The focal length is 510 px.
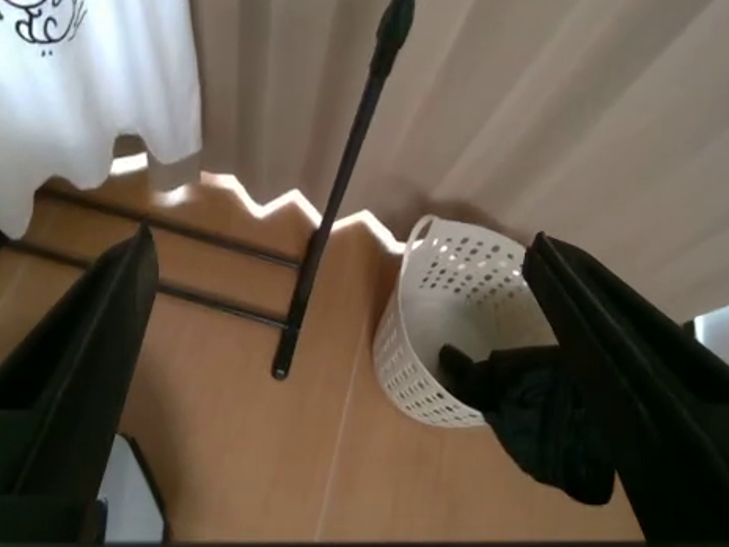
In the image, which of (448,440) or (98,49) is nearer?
(98,49)

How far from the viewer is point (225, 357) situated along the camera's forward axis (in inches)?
45.25

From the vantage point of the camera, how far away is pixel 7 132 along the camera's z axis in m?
0.721

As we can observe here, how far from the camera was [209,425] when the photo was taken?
3.521 feet

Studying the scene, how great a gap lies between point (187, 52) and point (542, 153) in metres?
0.686

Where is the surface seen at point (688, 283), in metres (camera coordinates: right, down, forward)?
(0.798, 0.025, 1.328)

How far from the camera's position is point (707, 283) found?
1.312 m

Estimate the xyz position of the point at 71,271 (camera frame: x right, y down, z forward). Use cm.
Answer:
(-69.9, -0.6, 113.1)

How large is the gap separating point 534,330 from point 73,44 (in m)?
1.074

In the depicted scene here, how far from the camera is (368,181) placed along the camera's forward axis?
4.005ft

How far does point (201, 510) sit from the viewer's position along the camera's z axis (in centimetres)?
99.7

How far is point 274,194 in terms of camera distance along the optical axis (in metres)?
1.331

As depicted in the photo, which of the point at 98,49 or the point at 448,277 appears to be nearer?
the point at 98,49

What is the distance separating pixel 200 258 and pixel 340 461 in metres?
0.593

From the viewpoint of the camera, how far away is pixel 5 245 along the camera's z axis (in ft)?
3.647

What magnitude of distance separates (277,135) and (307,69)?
20.4 centimetres

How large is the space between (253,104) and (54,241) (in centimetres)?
60.4

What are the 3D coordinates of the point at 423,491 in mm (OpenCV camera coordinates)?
(129, 484, 1137)

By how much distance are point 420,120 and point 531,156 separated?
23.3cm

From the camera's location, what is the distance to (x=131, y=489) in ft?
2.476

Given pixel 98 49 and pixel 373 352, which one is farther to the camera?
pixel 373 352
